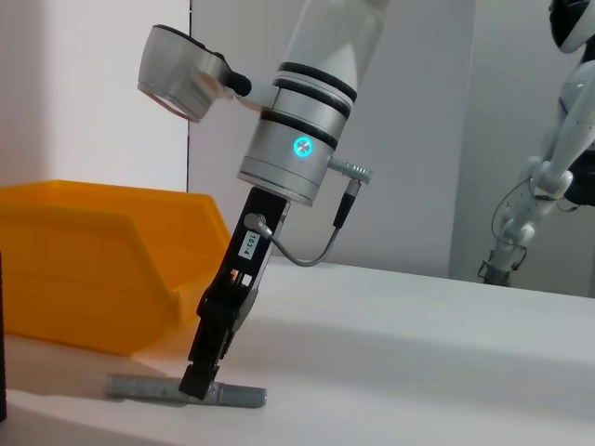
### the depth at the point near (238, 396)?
about 39.0 centimetres

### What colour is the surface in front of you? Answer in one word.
White

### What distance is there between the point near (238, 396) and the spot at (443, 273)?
about 48.6 centimetres

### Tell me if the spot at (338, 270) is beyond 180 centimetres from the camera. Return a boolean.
false

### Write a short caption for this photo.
A robot arm lowers its black gripper onto a grey cylindrical object beside an orange bin.

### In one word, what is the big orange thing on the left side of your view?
Bin

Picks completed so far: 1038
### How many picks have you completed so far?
I have completed 1038 picks so far.

